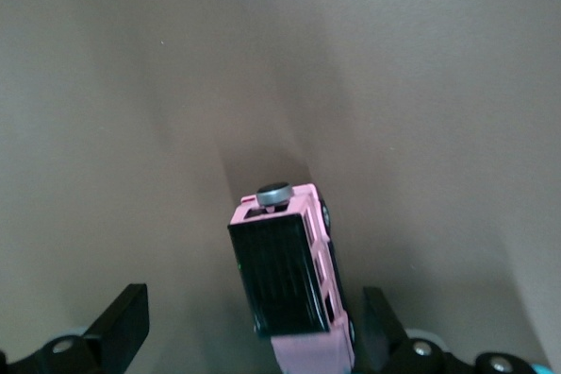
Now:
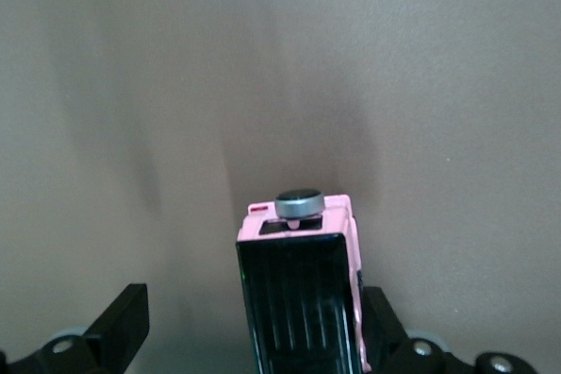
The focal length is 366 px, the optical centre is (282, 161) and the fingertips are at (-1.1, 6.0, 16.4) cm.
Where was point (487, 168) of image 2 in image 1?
[422, 153]
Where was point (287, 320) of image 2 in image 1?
[269, 279]
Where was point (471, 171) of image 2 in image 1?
[410, 156]
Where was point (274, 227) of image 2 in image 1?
[256, 212]
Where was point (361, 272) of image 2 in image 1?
[332, 242]
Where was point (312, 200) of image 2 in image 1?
[282, 190]
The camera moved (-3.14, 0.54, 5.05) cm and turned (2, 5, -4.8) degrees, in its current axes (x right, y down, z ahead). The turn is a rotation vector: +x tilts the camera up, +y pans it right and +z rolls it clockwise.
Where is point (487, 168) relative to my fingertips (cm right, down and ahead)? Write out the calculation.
Same point in image 1: (422, 153)
Lens distortion: small
Corrected for the turn = (422, 153) rotated by (-2, -5, 4.8) degrees = (386, 176)
Disparity in x = 386 - 487 = -101 px
Pixels from centre = 386 - 282 = 104 px
Depth = (focal length * move right - pixels from centre * move ahead) / disparity = (366 * (-3.14) - 104 * 5.05) / (-101) = (-1149.24 - 525.2) / (-101) = -1674.44 / (-101) = 16.6 cm
Right of the camera = (x - centre x) * depth / focal length = (487 - 282) * 16.6 / 366 = 9.3 cm
Down from the camera = (y - centre y) * depth / focal length = (168 - 161) * 16.6 / 366 = 0.3 cm
From the fingertips = (right, down, depth) - fingertips = (9.3, 0.3, 16.6) - (-1.1, 6.0, 16.4) = (10.4, -5.7, 0.2) cm
Between the fingers? no
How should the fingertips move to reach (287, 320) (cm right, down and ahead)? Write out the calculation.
Same point in image 1: (269, 279)
Lens distortion: small
Corrected for the turn = (269, 279) rotated by (-2, -5, 4.8) degrees = (226, 291)
Disparity in x = 226 - 287 = -61 px
Pixels from centre = 226 - 282 = -56 px
Depth = (focal length * move right - pixels from centre * move ahead) / disparity = (366 * (-3.14) - (-56) * 5.05) / (-61) = (-1149.24 - (-282.8)) / (-61) = -866.44 / (-61) = 14.2 cm
Right of the camera = (x - centre x) * depth / focal length = (287 - 282) * 14.2 / 366 = 0.2 cm
Down from the camera = (y - centre y) * depth / focal length = (320 - 161) * 14.2 / 366 = 6.2 cm
From the fingertips = (right, down, depth) - fingertips = (0.2, 6.2, 14.2) - (-1.1, 6.0, 16.4) = (1.3, 0.2, -2.2) cm
Between the fingers? yes
